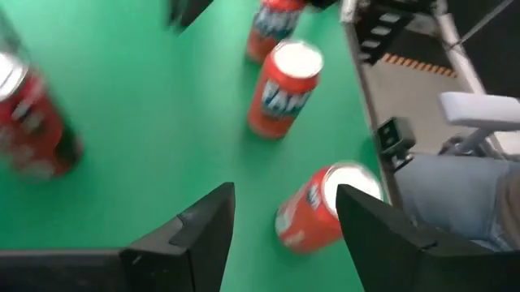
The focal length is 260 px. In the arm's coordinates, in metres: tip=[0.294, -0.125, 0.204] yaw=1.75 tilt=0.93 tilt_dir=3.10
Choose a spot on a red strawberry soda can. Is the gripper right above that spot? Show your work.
Red strawberry soda can: at (307, 221)
Where the gripper would land: (219, 262)
Gap right in the picture ≈ 0.065 m
Gap up in the picture ≈ 0.025 m
Picture right, in the arm's axes = (cos(yaw), sin(yaw)) = (cos(1.75), sin(1.75)) = (-0.178, 0.984)
Picture up, in the arm's axes = (-sin(yaw), cos(yaw)) = (-0.984, -0.178)
Move = gap right × picture right + gap up × picture up = 0.065 × (-0.178, 0.984) + 0.025 × (-0.984, -0.178) = (-0.036, 0.060) m
New position = tip + move = (0.294, -0.125) + (-0.036, 0.060) = (0.258, -0.065) m
Length of the move = √((-0.036)² + 0.060²) = 0.070 m
Lined up (within 0.02 m)? 0.070 ≥ 0.02, so no
